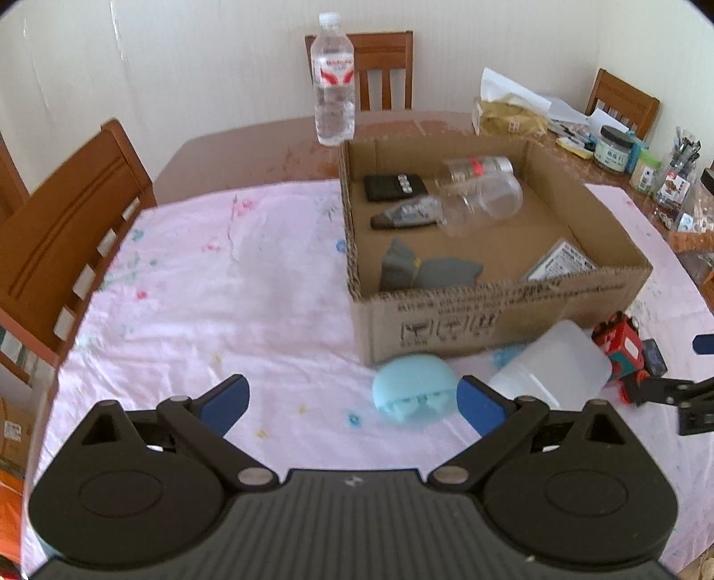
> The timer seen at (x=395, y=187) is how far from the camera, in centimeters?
The depth is 35.5 cm.
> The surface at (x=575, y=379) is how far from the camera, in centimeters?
The depth is 17.9 cm.
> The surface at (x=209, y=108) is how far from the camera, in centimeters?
The depth is 106.0 cm.
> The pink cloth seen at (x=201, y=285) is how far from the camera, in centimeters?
The depth is 29.7 cm.
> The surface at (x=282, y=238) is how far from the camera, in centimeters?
The depth is 33.6 cm.
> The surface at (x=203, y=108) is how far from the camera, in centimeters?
The depth is 105.6 cm.
